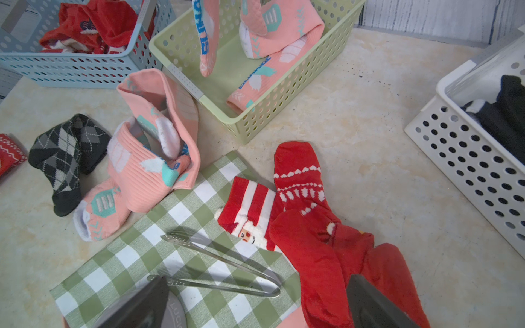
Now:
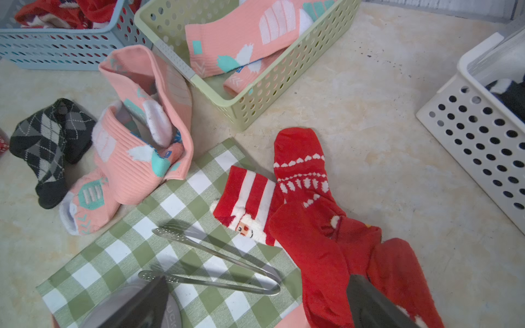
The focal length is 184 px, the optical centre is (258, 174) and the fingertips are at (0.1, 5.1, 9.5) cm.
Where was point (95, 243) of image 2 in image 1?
[106, 248]
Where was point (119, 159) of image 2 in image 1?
[132, 170]
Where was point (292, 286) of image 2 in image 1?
[292, 290]
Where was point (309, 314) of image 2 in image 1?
[307, 315]
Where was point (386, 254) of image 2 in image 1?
[377, 258]
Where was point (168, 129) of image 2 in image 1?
[177, 143]
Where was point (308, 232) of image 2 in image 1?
[306, 238]
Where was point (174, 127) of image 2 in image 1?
[182, 141]
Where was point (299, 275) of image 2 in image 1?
[297, 279]
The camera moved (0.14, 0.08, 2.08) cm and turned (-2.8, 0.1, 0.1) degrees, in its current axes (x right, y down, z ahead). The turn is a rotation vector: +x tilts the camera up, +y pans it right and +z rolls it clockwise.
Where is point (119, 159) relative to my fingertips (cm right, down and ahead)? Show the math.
Same point in image 1: (132, 170)
Lens distortion: small
Corrected for the turn = (132, 170) rotated by (2.8, -0.1, -0.1) degrees = (131, 161)
Disparity in x = 131 - 119 = 12 px
Pixels from centre = 131 - 258 = -127 px
Depth = (focal length * move right - pixels from centre * move ahead) / disparity = (184 * 0.14 - (-127) * 2.08) / 12 = (25.76 - (-264.16)) / 12 = 289.92 / 12 = 24.2 cm
Right of the camera ~ -18.4 cm
Down from the camera ~ -1.8 cm
From the fingertips = (right, down, depth) - fingertips = (-18.4, -1.8, 24.2) - (0.1, 5.1, 9.5) = (-18.5, -6.9, 14.7) cm
Is that point where the fingertips would close? no
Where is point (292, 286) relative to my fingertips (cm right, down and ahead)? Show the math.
Same point in image 1: (292, 290)
Lens distortion: small
Corrected for the turn = (292, 290) rotated by (2.8, -0.1, -0.1) degrees = (291, 278)
Disparity in y = 278 - 286 = -8 px, too small to triangulate
Estimated depth ~ 21.8 cm
Right of the camera ~ 4.0 cm
Down from the camera ~ 12.4 cm
From the fingertips = (right, down, depth) - fingertips = (4.0, 12.4, 21.8) - (0.1, 5.1, 9.5) = (3.9, 7.3, 12.3) cm
Is that point where the fingertips would close? no
